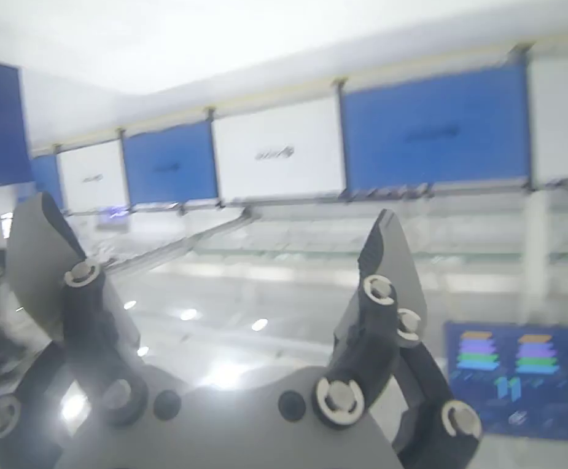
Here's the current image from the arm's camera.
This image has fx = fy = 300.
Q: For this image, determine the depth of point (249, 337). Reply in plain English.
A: 468 centimetres, roughly.
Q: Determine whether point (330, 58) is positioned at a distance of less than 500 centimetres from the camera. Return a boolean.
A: True
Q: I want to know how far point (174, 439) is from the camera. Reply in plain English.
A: That's 6 centimetres.
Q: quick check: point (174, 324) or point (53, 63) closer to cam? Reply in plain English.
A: Point (53, 63) is nearer the lens.
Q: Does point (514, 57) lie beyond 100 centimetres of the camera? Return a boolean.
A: True
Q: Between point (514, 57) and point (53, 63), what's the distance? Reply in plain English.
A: roughly 345 centimetres
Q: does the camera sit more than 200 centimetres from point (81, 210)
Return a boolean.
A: True
